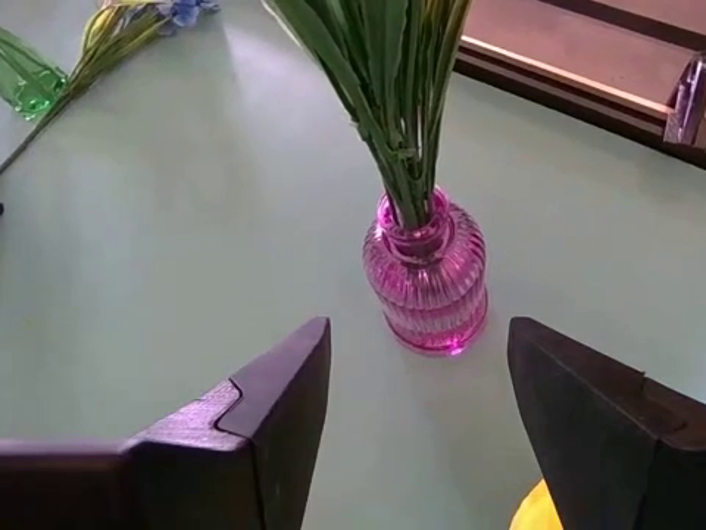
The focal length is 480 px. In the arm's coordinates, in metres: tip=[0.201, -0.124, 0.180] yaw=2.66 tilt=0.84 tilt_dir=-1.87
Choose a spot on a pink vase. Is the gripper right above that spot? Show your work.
Pink vase: at (425, 262)
Where the gripper would land: (469, 433)
Offset right in the image ≈ -0.010 m
Offset up in the image ≈ 0.060 m
Image right, in the arm's axes = (cos(yaw), sin(yaw)) = (cos(2.66), sin(2.66)) = (-0.886, 0.463)
Image up, in the arm's axes = (-sin(yaw), cos(yaw)) = (-0.463, -0.886)
Move = offset right * image right + offset up * image up = -0.010 * (-0.886, 0.463) + 0.060 * (-0.463, -0.886) = (-0.019, -0.058) m
New position = tip + move = (0.201, -0.124) + (-0.019, -0.058) = (0.182, -0.182) m
Distance to move = sqrt((-0.019)^2 + (-0.058)^2) = 0.061 m
Lined up (within 0.02 m)? 0.061 >= 0.02, so no
